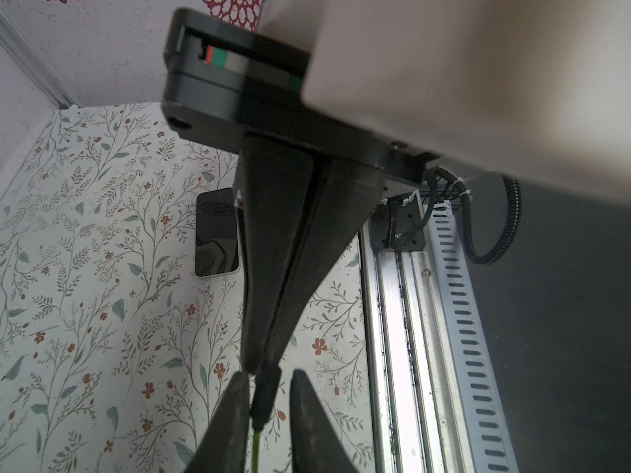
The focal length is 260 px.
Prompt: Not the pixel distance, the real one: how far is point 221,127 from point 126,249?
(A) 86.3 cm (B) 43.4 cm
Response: B

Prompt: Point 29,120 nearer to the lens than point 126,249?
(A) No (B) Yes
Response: A

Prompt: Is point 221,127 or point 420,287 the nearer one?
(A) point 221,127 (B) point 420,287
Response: A

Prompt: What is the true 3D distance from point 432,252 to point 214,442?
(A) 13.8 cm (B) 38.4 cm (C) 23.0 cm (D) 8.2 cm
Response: B

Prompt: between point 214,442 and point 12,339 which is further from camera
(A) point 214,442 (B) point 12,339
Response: B

